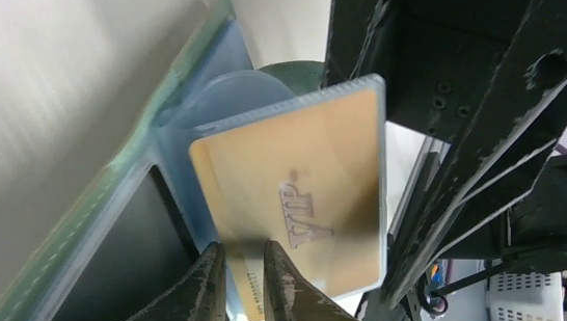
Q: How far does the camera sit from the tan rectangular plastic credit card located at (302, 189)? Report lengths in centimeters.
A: about 14.0 centimeters
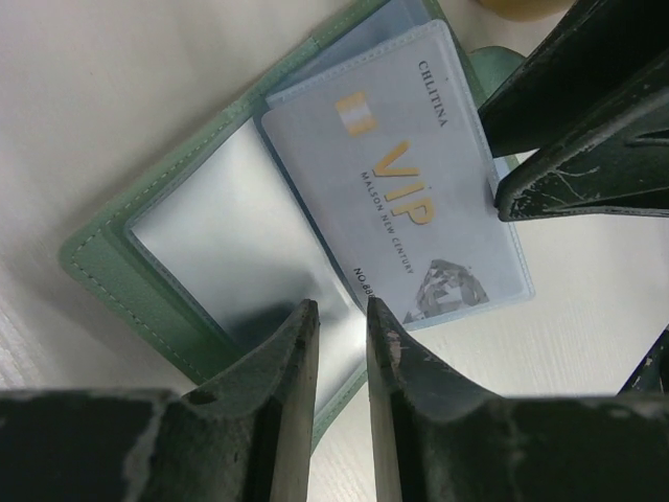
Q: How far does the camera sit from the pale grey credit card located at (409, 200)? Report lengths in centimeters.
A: about 13.4 centimeters
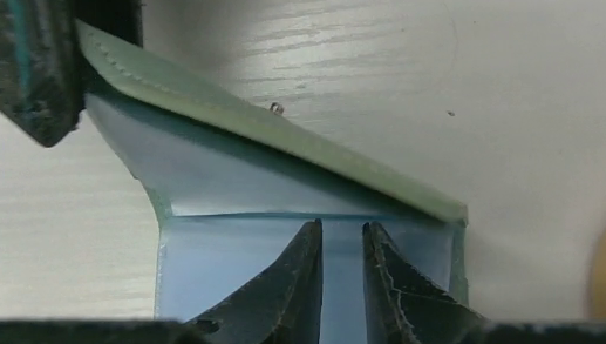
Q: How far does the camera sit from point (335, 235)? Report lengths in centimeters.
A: about 16.7 centimeters
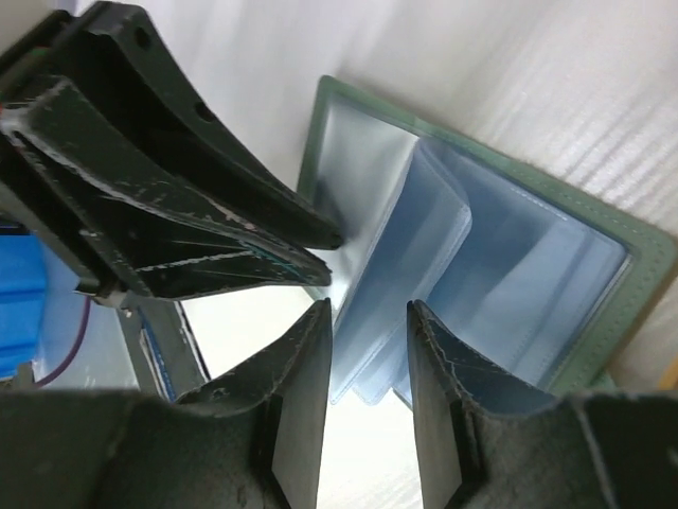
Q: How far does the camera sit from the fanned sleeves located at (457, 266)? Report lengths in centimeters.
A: about 16.5 centimeters
